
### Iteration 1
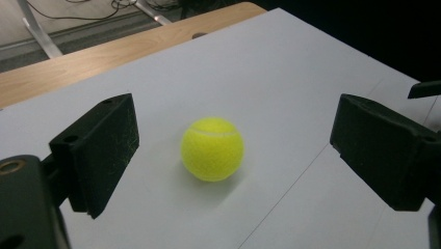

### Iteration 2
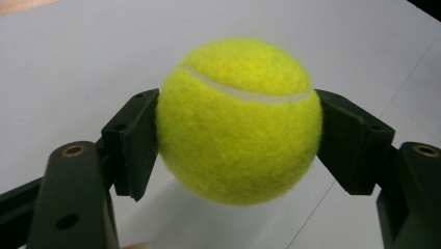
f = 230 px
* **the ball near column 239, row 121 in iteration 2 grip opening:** 6.9 cm
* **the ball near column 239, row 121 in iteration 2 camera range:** 7.7 cm
